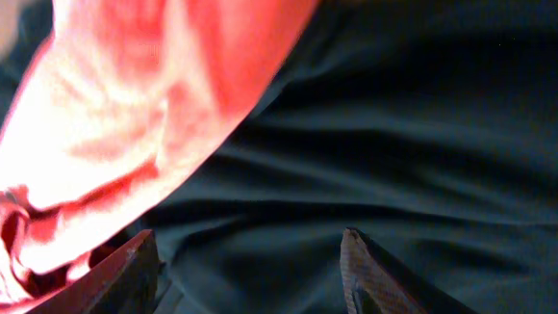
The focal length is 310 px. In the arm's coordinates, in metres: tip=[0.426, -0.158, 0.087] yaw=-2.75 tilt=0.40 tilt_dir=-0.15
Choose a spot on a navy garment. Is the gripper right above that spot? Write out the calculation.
Navy garment: at (394, 142)
Where the gripper would land: (303, 166)
Error right in the image ~ 0.046 m
Error up in the image ~ 0.018 m
Image right, in the arm's axes = (cos(yaw), sin(yaw)) = (cos(-2.75), sin(-2.75)) = (-0.924, -0.382)
Image up, in the arm's axes = (-sin(yaw), cos(yaw)) = (0.382, -0.924)
Move = error right * image right + error up * image up = 0.046 * (-0.924, -0.382) + 0.018 * (0.382, -0.924) = (-0.036, -0.034) m
Target = tip + move = (0.426, -0.158) + (-0.036, -0.034) = (0.390, -0.192) m
Length of the move = sqrt((-0.036)**2 + (-0.034)**2) = 0.050 m
Lined up (within 0.02 m)? 0.050 >= 0.02, so no
